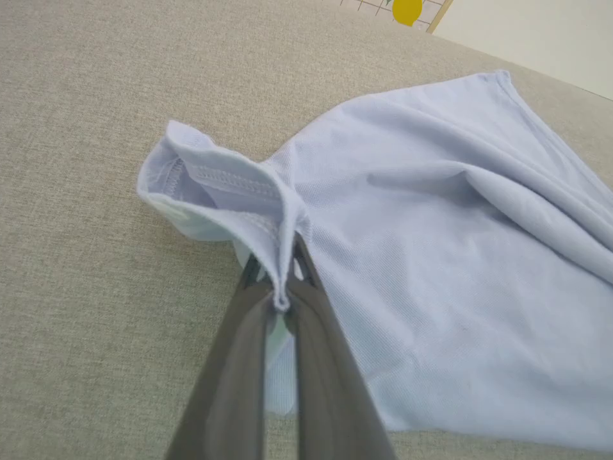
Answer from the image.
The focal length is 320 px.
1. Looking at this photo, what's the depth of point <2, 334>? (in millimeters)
126
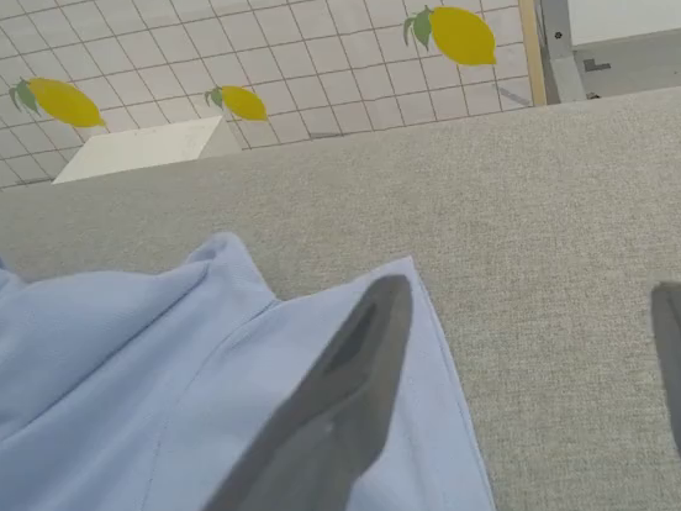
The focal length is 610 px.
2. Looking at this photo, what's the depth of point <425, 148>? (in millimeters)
345
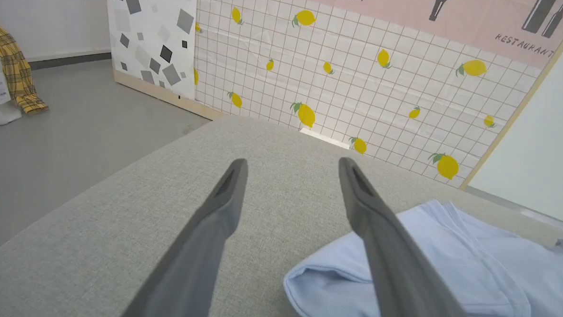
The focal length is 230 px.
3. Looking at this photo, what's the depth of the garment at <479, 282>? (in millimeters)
218
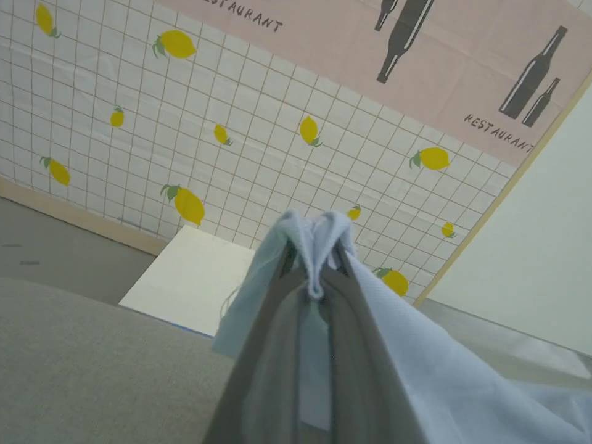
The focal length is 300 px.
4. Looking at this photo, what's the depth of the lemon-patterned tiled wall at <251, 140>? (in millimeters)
669
